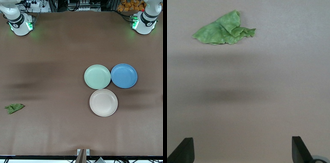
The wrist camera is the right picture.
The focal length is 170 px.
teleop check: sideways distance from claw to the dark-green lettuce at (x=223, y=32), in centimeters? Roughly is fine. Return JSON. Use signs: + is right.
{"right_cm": -6}
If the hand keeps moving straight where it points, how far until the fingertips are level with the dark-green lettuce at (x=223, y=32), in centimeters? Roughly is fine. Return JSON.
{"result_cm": 24}
